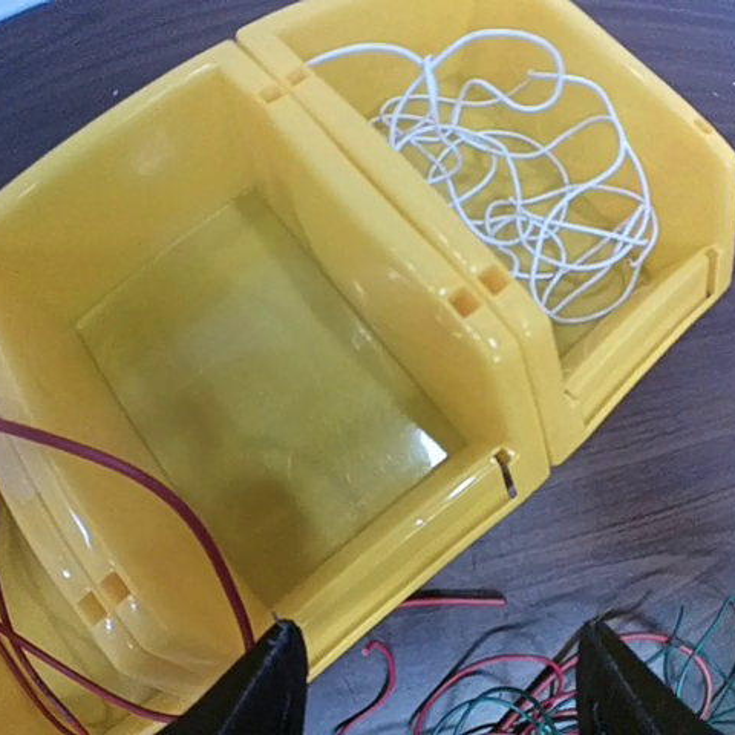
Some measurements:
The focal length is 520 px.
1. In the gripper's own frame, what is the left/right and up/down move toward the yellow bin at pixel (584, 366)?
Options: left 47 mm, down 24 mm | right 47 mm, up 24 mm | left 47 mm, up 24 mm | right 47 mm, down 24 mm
right 47 mm, up 24 mm
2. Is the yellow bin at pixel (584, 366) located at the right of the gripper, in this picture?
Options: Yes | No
Yes
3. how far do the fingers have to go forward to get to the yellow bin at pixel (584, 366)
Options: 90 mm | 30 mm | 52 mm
90 mm
